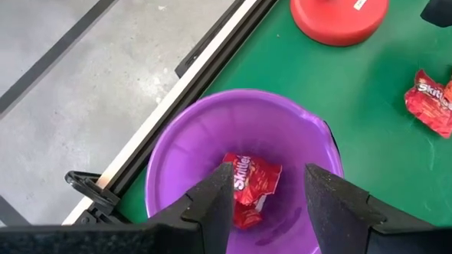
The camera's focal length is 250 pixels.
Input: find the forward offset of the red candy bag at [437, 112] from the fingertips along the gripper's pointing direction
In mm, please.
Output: Around 240 mm forward.
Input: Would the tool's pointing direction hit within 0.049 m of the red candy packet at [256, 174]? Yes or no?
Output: no
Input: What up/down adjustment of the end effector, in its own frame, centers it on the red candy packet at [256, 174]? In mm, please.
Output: You'd move 96 mm down.
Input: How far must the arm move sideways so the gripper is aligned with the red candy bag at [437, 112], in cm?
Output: My estimate is 25.7 cm right.
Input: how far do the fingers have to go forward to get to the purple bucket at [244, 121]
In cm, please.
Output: That'd be 15.6 cm.
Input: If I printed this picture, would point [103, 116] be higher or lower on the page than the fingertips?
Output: In the picture, point [103, 116] appears higher than the fingertips.
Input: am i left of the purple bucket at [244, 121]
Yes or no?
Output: no
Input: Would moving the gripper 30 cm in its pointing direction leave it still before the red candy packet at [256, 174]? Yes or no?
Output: no
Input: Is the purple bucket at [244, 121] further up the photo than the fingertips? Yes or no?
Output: Yes.
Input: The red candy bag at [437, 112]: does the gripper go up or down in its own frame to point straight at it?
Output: In the gripper frame, pointing straight at the red candy bag at [437, 112] requires the gripper to move down.
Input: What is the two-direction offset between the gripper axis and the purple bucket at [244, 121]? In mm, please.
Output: Move the gripper 14 mm left and 26 mm down.
